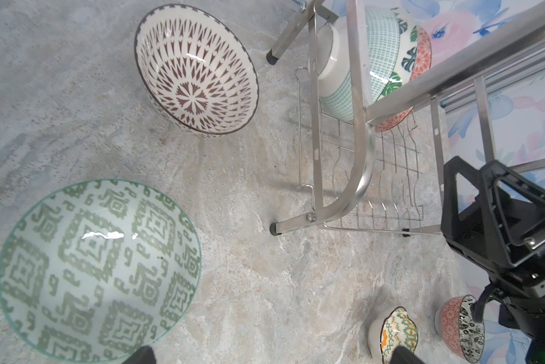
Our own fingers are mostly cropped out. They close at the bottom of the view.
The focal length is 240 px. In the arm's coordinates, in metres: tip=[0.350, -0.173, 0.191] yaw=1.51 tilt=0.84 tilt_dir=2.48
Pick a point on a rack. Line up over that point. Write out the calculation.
Rack: pixel (541, 28)
Going straight down, the gripper lands at: (190, 313)
Gap right in the image ≈ 0.106 m
Gap up in the image ≈ 0.138 m
Image right, in the arm's axes = (cos(yaw), sin(yaw)) = (cos(1.51), sin(1.51)) = (0.061, 0.998)
Image up, in the arm's axes = (-sin(yaw), cos(yaw)) = (-0.998, 0.061)
Move = gap right × image right + gap up × image up = 0.106 × (0.061, 0.998) + 0.138 × (-0.998, 0.061) = (-0.131, 0.114) m
New position = tip + move = (0.350, -0.173) + (-0.131, 0.114) = (0.219, -0.059) m
Distance to move = √((-0.131)² + 0.114²) = 0.174 m
Already lined up (within 0.02 m)? 0.174 ≥ 0.02, so no
